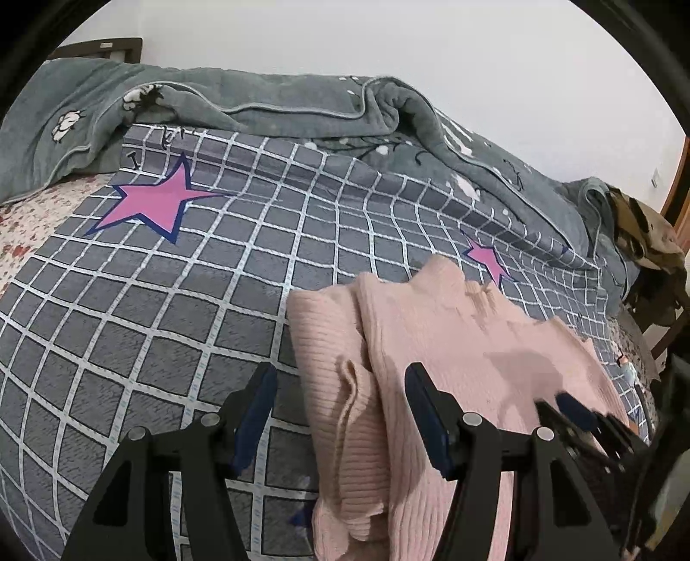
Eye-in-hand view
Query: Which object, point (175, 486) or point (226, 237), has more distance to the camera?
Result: Looks like point (226, 237).
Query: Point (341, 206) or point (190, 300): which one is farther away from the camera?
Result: Point (341, 206) sits farther back.
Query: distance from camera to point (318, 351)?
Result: Around 12.6 cm.
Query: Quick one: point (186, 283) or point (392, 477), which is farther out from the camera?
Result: Point (186, 283), I'd say.
